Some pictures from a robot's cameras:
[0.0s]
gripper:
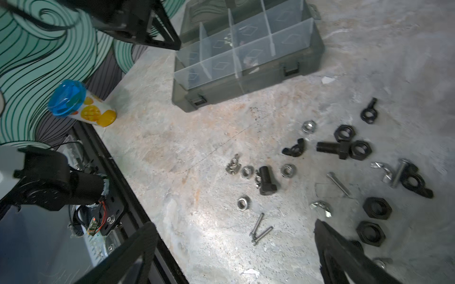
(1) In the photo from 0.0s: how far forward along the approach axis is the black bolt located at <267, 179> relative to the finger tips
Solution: about 13.9 centimeters
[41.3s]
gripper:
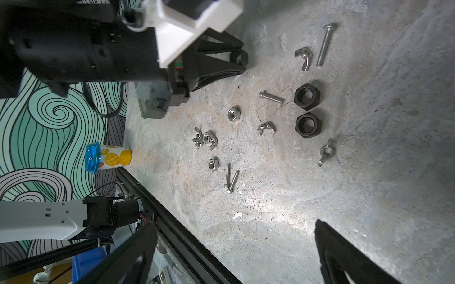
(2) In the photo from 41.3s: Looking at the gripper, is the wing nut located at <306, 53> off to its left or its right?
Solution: right
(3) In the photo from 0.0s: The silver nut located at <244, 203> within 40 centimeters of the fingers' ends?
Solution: yes
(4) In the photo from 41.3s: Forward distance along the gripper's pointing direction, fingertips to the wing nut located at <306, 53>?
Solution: about 14.2 centimeters
